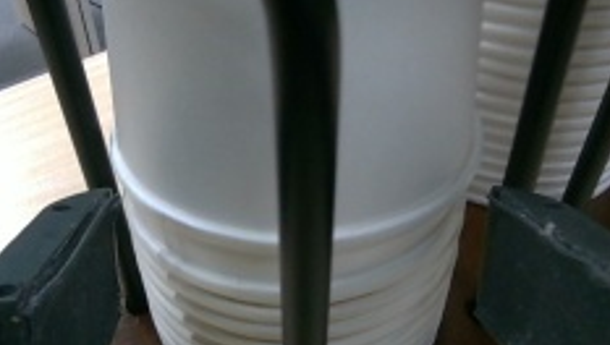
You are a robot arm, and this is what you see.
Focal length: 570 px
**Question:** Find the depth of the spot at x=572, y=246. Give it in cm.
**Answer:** Estimated at 7.9 cm.

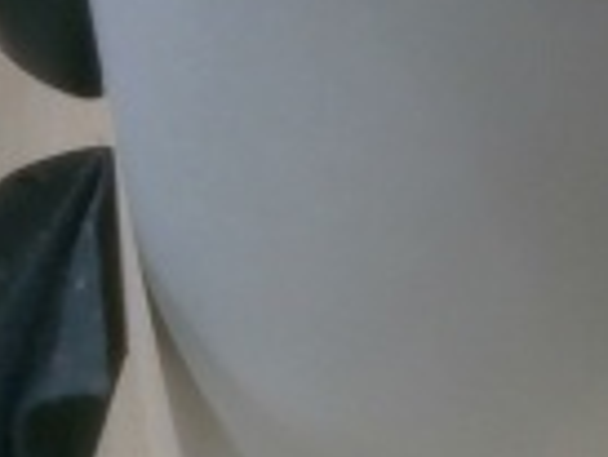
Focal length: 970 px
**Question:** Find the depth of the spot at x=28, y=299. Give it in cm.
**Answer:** Estimated at 7.6 cm.

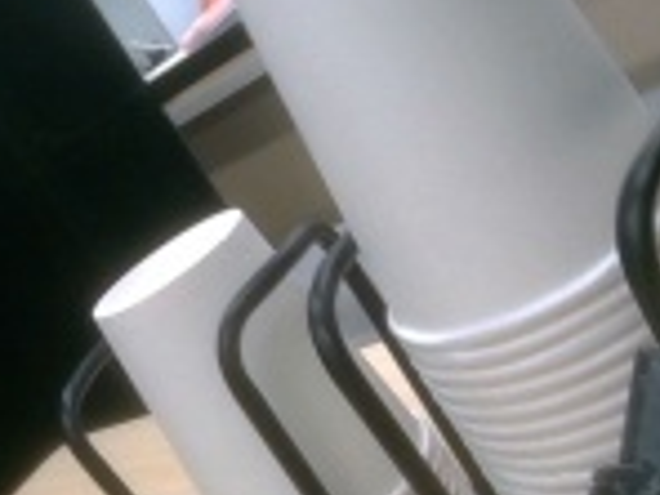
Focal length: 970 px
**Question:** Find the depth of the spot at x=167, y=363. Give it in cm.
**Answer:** Estimated at 26.7 cm.

